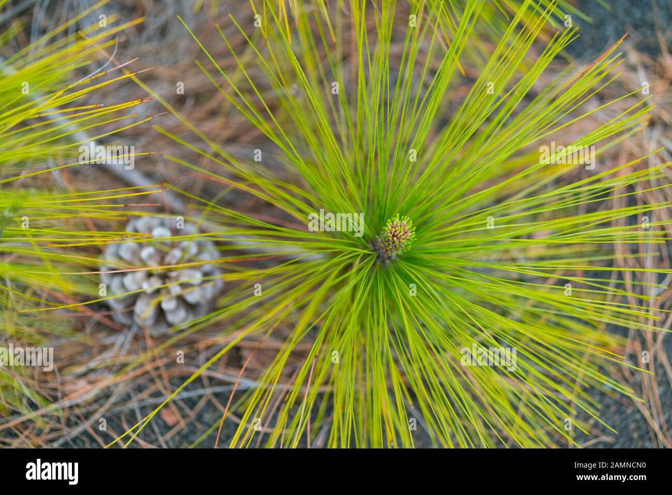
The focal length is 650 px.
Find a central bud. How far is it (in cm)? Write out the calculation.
Position in the image: (394, 238)
Endpoints: (378, 260), (409, 219)
Size in pixels = sqrt((409 - 378)^2 + (260 - 219)^2) = 51 px
Physical size: about 3.2 cm
Depth = focal length * physical size / size in pixels = 650 * 3.2 / 51 = 40.8 cm
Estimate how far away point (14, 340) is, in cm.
53.7
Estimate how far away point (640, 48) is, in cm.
59.4
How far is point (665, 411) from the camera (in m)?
0.555
